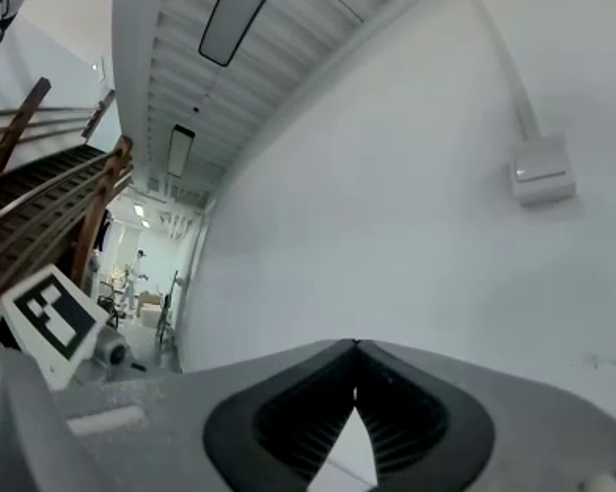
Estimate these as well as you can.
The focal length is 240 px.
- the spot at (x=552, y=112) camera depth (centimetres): 21.7
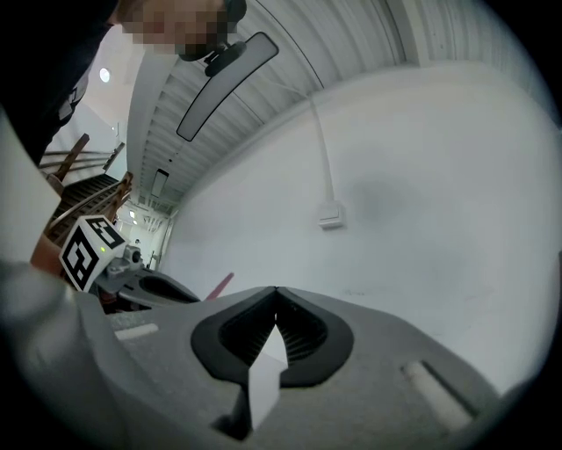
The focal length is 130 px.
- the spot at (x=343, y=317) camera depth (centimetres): 5.4
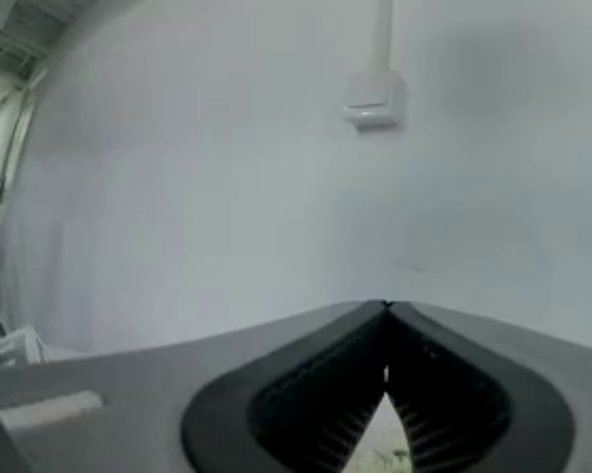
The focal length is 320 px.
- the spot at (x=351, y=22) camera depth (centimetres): 54.3
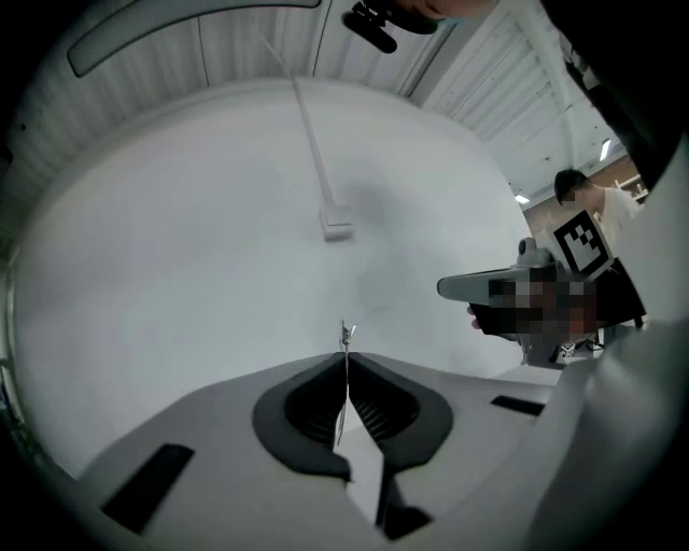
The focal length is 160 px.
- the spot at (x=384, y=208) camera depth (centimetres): 51.5
